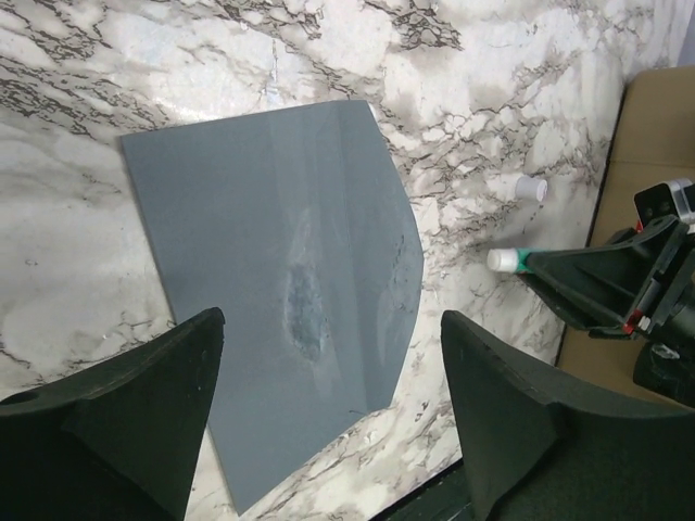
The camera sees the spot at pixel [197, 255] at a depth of 0.194 meters.
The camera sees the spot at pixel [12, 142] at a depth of 0.141 meters.
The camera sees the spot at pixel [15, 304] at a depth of 0.153 meters.
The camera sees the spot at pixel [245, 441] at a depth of 0.244 meters.
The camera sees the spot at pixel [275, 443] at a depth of 0.260 meters.
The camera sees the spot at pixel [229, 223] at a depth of 0.201 meters.
